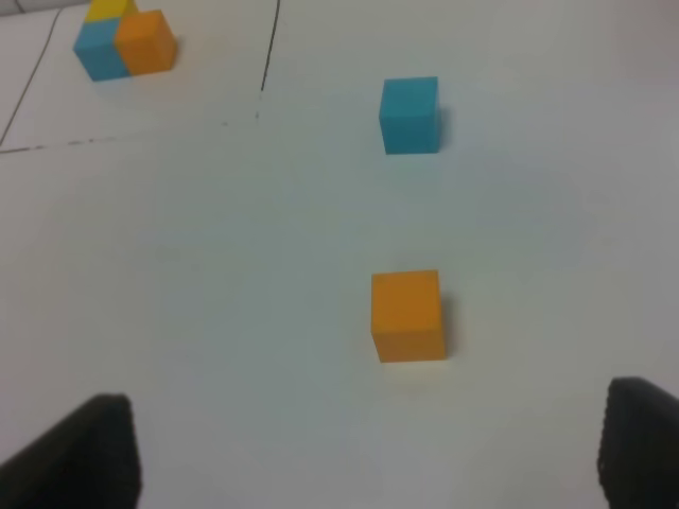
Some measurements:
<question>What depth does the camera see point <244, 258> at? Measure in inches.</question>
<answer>It's 17.8 in away.</answer>
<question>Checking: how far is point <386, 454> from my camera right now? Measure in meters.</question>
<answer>About 0.350 m from the camera.</answer>
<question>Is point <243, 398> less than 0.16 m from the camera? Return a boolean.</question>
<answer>False</answer>
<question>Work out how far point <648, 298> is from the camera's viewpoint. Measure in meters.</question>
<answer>That's 0.379 m.</answer>
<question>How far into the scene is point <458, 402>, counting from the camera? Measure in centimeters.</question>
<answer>That's 36.1 cm.</answer>
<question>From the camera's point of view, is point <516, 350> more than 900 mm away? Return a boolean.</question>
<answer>False</answer>
